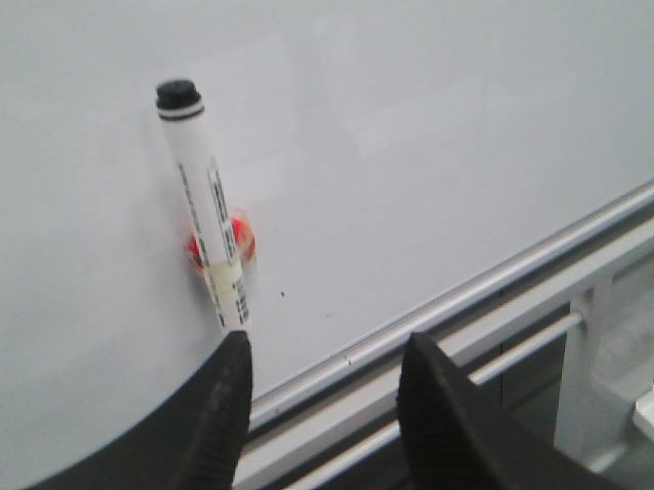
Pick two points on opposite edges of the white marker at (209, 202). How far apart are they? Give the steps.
Actual size ~ 1.3 cm
Edge pixels: (189, 208), (224, 199)
Size in the image = sqrt((224 - 189)**2 + (208 - 199)**2) = 36 px
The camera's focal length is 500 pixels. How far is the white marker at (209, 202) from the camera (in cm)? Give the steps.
Distance from the camera = focal length * actual size / size in the image = 500 * 1.3 / 36 = 18.1 cm
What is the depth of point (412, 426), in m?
0.100
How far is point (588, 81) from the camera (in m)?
0.284
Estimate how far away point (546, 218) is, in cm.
32.9
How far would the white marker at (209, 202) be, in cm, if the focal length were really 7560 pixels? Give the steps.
Distance from the camera = focal length * actual size / size in the image = 7560 * 1.3 / 36 = 273.0 cm
